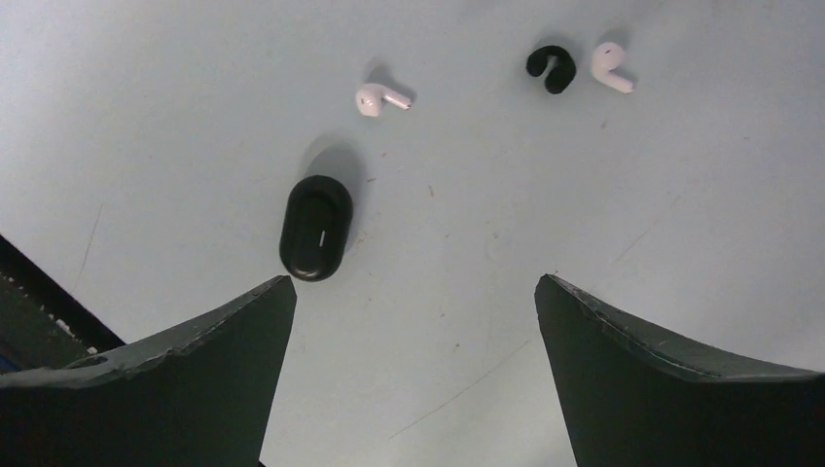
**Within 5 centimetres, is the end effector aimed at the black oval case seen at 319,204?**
no

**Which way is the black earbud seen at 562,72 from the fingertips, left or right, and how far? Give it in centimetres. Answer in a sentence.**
The side-to-side move that centers the gripper on the black earbud seen at 562,72 is 8.0 centimetres to the right.

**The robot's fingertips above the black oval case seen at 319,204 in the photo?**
No.

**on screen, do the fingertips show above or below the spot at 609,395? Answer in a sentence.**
The fingertips appear above the spot at 609,395 in the camera image.

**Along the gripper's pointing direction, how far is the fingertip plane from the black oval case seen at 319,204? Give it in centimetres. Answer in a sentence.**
The fingertips would come level with the black oval case seen at 319,204 after a forward move of 8.7 centimetres.

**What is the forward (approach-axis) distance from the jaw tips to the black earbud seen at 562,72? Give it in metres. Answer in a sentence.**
The remaining forward travel before the fingers are even with the black earbud seen at 562,72 is 0.130 metres.

